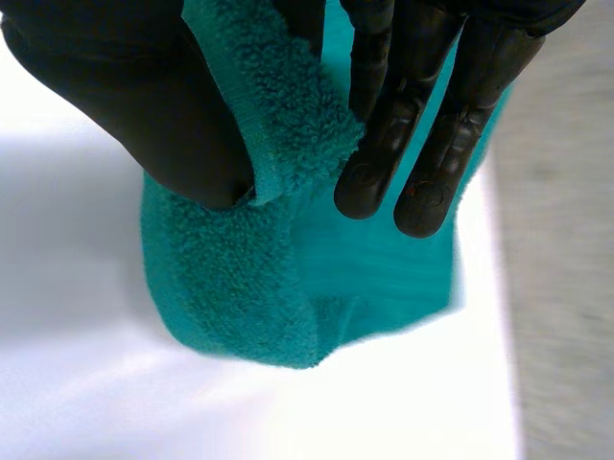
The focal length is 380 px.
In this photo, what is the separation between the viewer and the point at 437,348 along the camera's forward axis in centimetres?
41.6

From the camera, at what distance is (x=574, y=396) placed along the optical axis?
1.661ft

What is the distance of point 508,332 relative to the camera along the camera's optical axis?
0.564 metres

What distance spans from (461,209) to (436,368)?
8.17 inches

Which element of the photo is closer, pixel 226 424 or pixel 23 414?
pixel 23 414

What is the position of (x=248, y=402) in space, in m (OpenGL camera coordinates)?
(-0.036, -0.115, -0.245)

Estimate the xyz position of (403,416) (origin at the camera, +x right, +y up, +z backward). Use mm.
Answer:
(95, -181, -358)

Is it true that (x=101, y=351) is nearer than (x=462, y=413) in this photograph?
Yes

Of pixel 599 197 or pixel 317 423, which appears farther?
pixel 599 197

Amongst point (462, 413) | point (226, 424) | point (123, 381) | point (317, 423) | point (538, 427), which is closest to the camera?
point (123, 381)

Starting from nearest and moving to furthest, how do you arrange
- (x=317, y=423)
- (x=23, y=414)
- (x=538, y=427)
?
(x=23, y=414), (x=317, y=423), (x=538, y=427)

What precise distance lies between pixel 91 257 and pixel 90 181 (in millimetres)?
40

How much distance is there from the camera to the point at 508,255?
0.563 meters

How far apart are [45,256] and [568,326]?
0.598 m

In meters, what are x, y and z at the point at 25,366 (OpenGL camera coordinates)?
(-0.126, -0.063, -0.170)

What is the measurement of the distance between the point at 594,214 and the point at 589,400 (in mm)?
245

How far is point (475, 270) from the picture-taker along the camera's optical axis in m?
0.508

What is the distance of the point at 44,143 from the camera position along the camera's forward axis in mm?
184

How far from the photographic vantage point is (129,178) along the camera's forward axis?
210 mm

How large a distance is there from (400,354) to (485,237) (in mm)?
271

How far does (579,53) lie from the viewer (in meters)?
0.492

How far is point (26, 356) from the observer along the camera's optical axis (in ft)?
0.559

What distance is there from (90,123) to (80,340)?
0.370ft
